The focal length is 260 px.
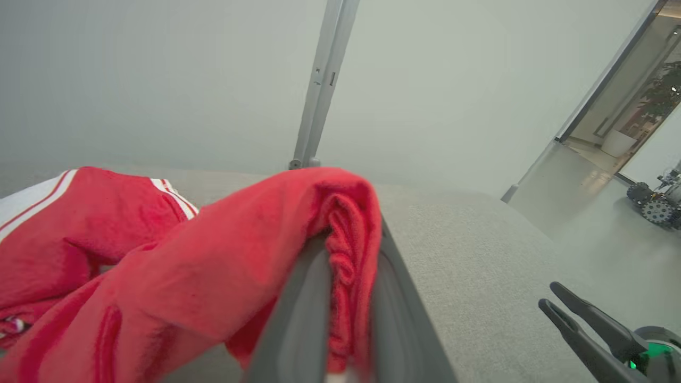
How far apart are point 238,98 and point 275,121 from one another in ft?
0.293

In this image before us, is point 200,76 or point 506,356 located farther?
point 200,76

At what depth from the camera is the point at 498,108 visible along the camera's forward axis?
0.692 metres

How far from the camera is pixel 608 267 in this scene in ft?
4.133

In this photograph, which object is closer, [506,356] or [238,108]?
[506,356]

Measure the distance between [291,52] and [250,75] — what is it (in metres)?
0.095

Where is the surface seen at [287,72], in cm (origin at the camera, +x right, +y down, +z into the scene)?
(-11.0, -22.8, 53.1)

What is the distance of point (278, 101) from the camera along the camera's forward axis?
0.561 meters

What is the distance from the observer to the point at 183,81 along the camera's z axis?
19.59 inches

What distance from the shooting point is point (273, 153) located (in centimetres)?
62.8

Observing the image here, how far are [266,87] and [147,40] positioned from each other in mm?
221

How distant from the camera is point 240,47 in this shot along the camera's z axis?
48.8 centimetres

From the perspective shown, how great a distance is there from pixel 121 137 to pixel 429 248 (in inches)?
25.07

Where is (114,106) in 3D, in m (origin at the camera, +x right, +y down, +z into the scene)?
(-0.447, -0.153, 0.494)

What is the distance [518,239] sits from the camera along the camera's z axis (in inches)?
20.39

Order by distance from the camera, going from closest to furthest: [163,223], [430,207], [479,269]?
1. [163,223]
2. [479,269]
3. [430,207]

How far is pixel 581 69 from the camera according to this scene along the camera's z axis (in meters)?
0.668

